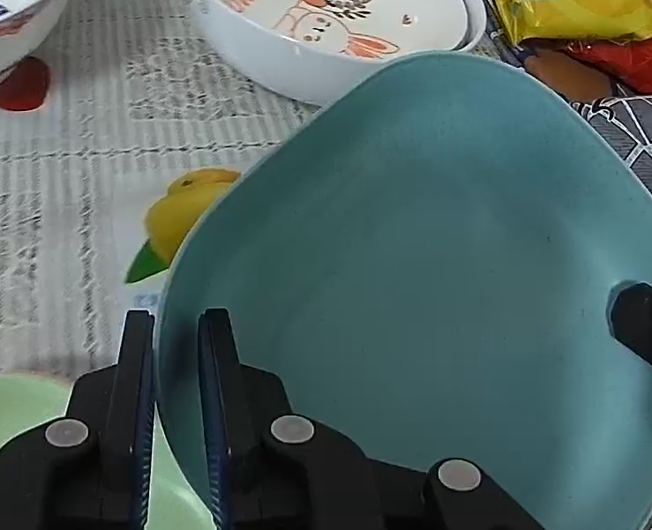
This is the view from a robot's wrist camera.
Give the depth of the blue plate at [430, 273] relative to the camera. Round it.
Approximately 15cm.
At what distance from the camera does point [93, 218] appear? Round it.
Approximately 24cm.
